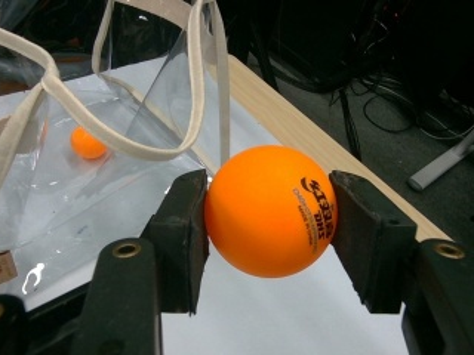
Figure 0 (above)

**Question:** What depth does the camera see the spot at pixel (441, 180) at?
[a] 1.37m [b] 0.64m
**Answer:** a

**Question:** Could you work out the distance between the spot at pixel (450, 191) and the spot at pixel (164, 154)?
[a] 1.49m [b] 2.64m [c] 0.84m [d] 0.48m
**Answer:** a

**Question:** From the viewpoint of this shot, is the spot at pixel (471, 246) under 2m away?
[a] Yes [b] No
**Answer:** a

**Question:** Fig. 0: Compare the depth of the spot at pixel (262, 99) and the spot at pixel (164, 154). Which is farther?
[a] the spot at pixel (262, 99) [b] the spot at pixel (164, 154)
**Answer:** a

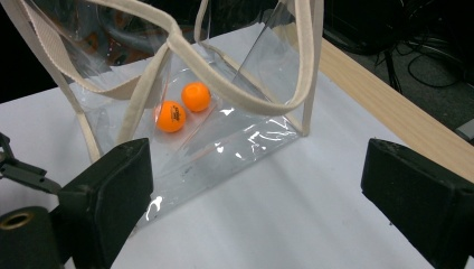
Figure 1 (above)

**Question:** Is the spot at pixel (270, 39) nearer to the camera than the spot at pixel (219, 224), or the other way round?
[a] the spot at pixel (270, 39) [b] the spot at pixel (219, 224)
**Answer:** a

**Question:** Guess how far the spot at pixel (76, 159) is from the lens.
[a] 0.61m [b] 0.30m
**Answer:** b

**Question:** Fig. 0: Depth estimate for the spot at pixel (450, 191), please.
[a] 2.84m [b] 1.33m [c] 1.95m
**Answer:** b

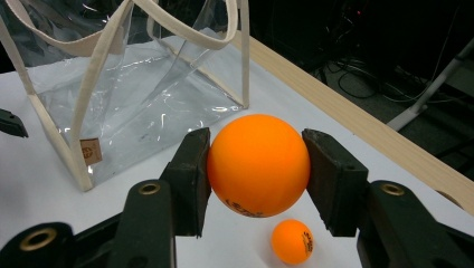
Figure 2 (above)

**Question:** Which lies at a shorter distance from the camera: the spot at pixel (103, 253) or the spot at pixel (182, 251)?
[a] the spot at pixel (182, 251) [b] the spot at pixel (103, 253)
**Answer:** b

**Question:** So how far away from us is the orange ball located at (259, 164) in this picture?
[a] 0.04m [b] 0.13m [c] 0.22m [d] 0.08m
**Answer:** d

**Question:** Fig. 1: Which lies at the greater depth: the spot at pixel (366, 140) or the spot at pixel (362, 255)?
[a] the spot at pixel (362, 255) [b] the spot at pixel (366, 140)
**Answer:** b

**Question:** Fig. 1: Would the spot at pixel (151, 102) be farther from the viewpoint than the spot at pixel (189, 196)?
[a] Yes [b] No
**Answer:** b

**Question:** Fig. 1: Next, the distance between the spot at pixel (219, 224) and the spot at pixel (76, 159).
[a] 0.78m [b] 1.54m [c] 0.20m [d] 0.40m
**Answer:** c

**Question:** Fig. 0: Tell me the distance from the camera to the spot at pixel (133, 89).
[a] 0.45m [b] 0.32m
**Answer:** a

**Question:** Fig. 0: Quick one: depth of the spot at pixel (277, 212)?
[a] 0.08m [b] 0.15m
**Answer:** a

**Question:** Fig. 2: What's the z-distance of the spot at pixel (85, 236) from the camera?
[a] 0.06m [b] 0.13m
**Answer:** a

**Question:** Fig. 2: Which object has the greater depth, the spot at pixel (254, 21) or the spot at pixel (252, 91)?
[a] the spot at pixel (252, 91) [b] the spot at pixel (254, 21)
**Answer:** b

